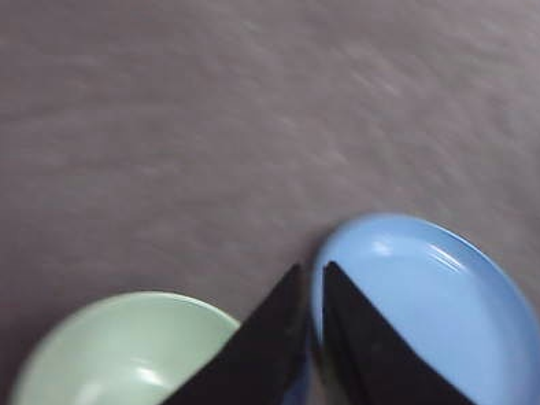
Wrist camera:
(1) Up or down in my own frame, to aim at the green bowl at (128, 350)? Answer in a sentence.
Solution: I'd say down.
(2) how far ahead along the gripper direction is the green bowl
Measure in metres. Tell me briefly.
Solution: 0.206 m.
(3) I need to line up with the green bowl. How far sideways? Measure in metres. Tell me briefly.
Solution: From here, 0.116 m left.
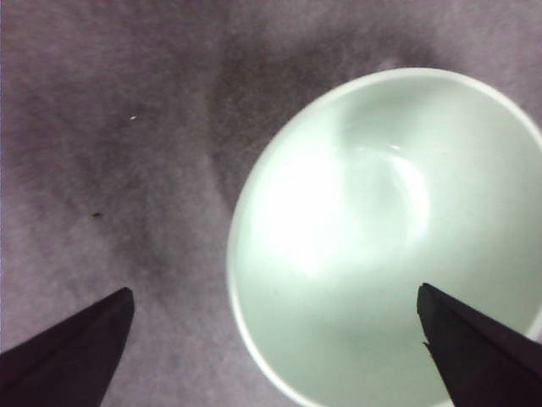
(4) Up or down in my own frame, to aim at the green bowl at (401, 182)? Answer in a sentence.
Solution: I'd say up.
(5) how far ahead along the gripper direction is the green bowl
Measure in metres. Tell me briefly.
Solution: 0.083 m.
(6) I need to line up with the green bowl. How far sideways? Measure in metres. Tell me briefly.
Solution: From here, 0.062 m right.
